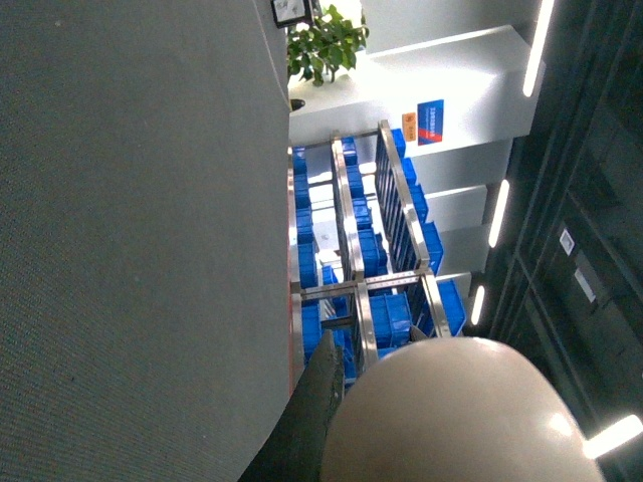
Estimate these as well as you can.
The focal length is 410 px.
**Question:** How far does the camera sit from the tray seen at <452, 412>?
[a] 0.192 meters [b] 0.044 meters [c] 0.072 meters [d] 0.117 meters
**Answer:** c

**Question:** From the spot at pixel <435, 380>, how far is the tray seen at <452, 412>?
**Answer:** 0.008 meters

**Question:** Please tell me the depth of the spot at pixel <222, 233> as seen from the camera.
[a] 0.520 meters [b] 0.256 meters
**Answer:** a

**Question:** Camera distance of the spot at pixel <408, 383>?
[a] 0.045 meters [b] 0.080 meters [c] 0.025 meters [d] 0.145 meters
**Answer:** b

